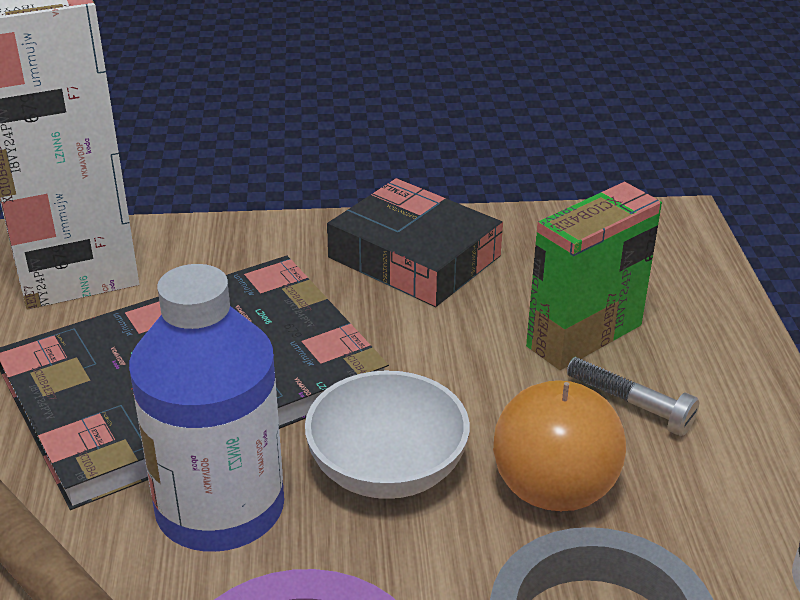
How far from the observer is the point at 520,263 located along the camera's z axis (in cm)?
74.7

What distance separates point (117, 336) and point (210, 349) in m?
0.181

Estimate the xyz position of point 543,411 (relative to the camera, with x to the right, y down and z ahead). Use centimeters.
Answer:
(6.8, 5.3, 54.6)

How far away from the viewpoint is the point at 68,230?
68.3 cm

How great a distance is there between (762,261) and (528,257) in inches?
63.64

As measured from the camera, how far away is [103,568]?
1.778ft

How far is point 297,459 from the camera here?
0.601 metres

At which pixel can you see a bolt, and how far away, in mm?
[639, 395], 621 mm

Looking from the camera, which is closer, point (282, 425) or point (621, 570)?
point (621, 570)

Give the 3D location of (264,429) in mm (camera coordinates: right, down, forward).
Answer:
(-62, 59, 525)

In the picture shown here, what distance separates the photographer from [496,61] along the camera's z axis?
2968mm

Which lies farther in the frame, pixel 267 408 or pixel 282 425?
pixel 282 425

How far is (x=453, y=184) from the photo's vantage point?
2.471m

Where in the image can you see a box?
(591, 273)

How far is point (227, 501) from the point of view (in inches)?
20.96

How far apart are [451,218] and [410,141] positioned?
191.0 cm

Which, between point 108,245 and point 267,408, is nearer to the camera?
point 267,408

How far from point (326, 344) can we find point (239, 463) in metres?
0.143

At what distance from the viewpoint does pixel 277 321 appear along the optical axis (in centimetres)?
67.0
